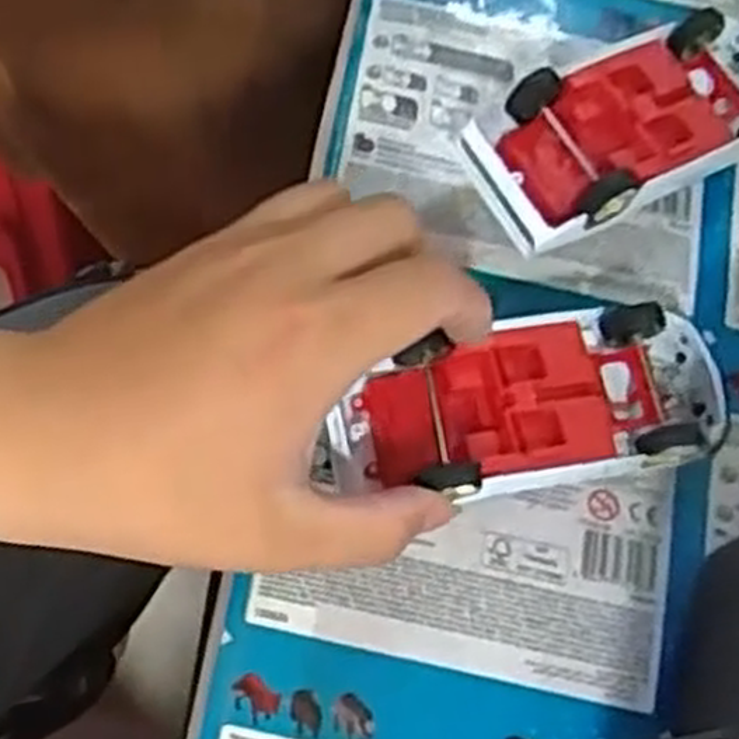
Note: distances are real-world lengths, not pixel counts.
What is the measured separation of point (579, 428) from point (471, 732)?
0.334 ft

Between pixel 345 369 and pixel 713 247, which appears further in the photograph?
pixel 713 247

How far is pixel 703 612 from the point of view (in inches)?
14.68

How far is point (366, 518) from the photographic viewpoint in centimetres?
31.3

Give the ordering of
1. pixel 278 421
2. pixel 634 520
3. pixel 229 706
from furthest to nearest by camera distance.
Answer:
pixel 634 520 → pixel 229 706 → pixel 278 421

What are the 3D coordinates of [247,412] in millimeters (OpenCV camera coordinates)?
(-32, 12, 284)

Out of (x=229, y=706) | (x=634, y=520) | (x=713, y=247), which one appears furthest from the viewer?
(x=713, y=247)

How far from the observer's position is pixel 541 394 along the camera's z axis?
0.364m

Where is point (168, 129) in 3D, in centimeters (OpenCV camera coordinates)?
(-12.7, -14.8, 69.5)

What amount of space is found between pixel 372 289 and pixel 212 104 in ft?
1.364

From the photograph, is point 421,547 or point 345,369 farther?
point 421,547

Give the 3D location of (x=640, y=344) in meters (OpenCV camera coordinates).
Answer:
(0.088, -0.007, 0.385)

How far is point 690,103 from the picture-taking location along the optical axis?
0.421m

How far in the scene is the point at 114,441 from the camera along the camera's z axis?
0.280m

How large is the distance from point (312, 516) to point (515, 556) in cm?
9.7

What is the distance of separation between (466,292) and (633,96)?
0.441 feet

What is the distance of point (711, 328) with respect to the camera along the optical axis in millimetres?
422

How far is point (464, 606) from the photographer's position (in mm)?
362

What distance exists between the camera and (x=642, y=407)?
388mm

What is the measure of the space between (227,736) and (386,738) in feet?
0.163

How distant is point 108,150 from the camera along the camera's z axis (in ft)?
2.342

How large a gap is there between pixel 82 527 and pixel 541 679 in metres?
0.160
